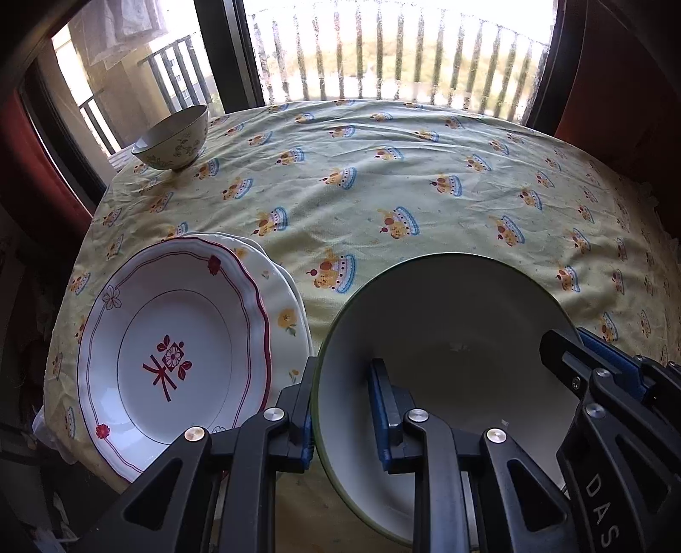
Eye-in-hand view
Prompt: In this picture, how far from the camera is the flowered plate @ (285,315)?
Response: 5.8 in

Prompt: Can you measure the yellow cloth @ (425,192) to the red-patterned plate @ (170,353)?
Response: 10.7 in

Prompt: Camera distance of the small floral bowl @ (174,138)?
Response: 9.1 in

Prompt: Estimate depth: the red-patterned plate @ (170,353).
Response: 6.1 in

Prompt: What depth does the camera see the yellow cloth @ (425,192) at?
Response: 9.7 in

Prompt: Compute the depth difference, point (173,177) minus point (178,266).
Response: 4.8 in

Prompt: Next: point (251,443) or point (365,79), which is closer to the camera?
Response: Point (251,443)

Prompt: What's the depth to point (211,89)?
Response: 56.6 in

